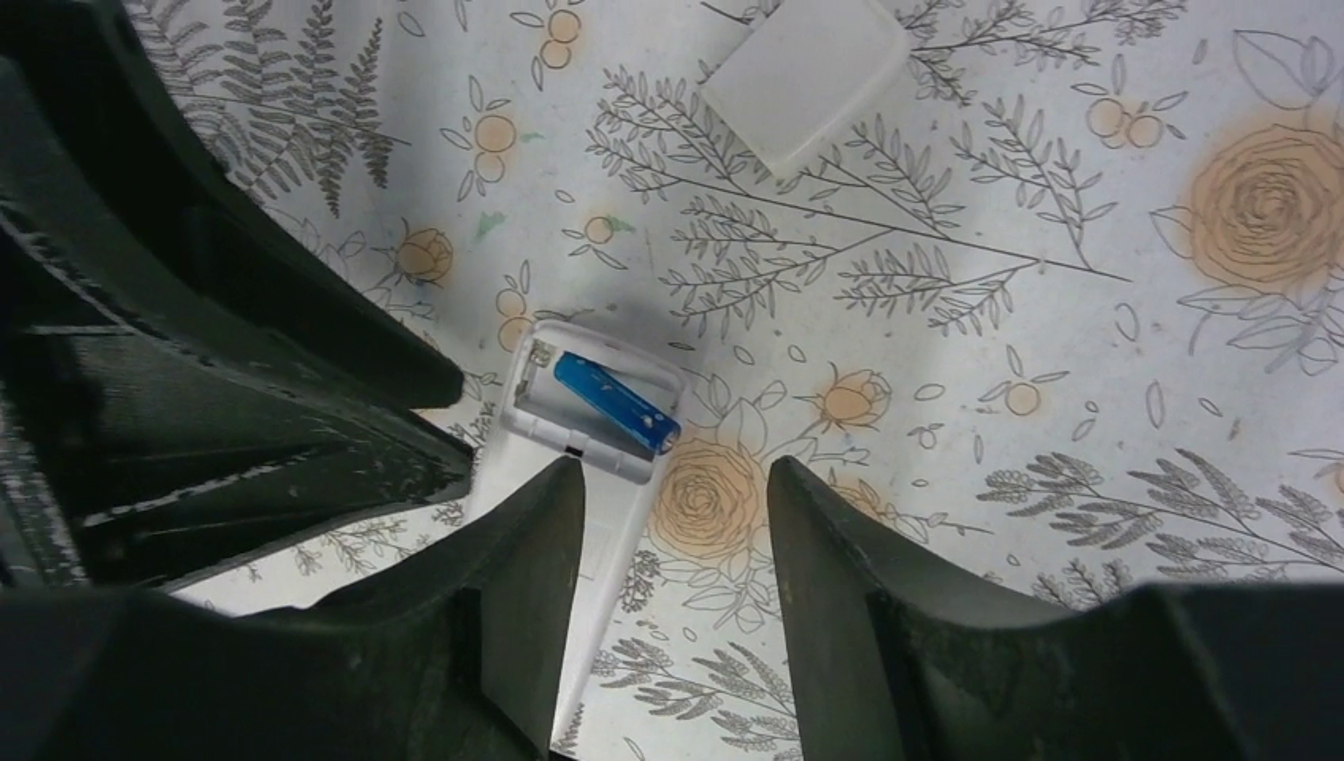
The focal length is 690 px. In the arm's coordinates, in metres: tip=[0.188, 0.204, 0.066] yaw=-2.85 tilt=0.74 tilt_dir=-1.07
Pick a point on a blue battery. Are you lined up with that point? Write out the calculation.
Blue battery: at (580, 373)
Spot straight below the gripper: (713, 416)
Gap right in the picture ≈ -0.036 m
Gap up in the picture ≈ 0.015 m
Picture right, in the arm's axes = (cos(yaw), sin(yaw)) = (cos(-2.85), sin(-2.85)) = (-0.958, -0.287)
Picture up, in the arm's axes = (-sin(yaw), cos(yaw)) = (0.287, -0.958)
Move = gap right × picture right + gap up × picture up = -0.036 × (-0.958, -0.287) + 0.015 × (0.287, -0.958) = (0.039, -0.004) m
Target = tip + move = (0.188, 0.204) + (0.039, -0.004) = (0.227, 0.200) m
Distance to move = √(0.039² + (-0.004)²) = 0.039 m
Lined up (within 0.02 m)? 0.039 ≥ 0.02, so no
